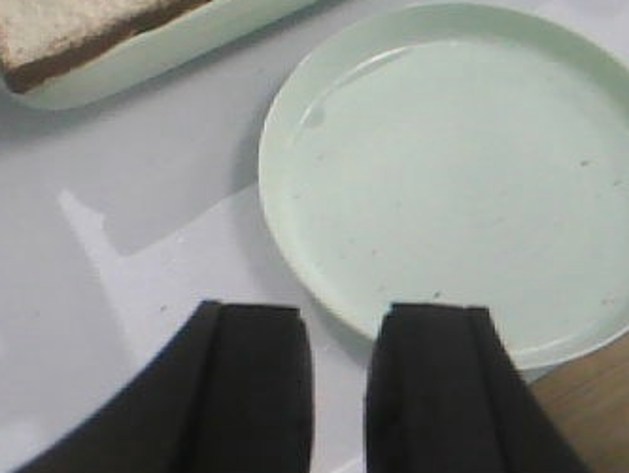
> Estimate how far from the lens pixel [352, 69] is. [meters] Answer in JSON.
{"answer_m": 0.435}
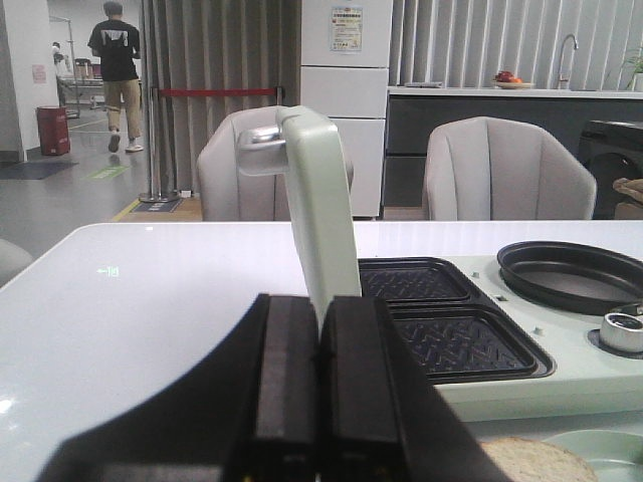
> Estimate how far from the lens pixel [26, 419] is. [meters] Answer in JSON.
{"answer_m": 0.405}
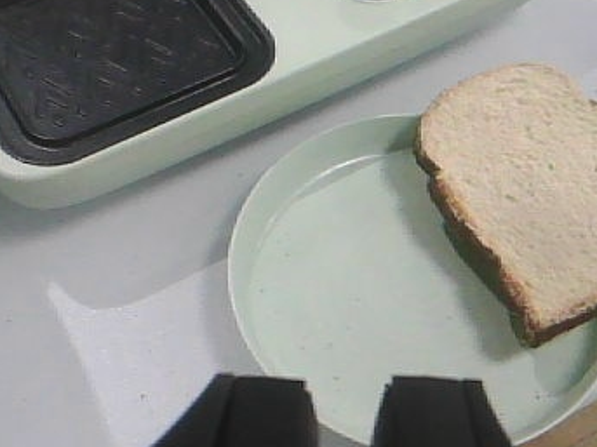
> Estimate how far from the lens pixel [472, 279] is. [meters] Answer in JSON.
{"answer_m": 0.415}
